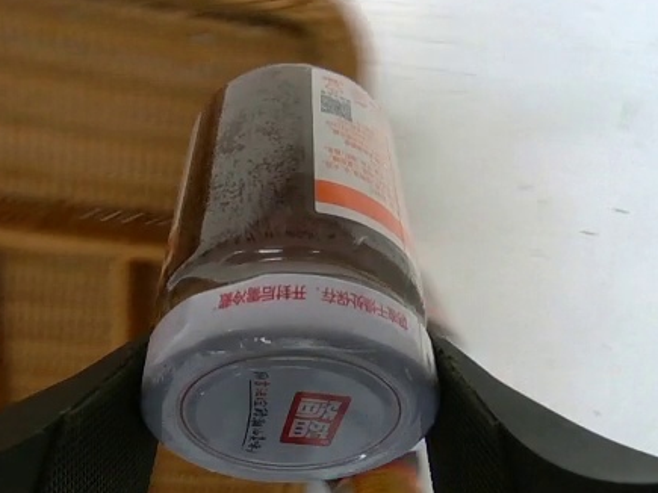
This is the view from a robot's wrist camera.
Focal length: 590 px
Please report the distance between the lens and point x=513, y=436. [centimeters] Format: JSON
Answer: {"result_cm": 8.1}
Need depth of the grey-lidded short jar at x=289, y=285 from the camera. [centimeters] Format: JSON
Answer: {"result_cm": 11.1}
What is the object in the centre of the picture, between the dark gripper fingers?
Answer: It is a jar with dark brown contents and a pale lid.
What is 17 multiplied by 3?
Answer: 17 multiplied by 3 is 51.
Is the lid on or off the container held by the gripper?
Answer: On, closed
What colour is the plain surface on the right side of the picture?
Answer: White or pale grey
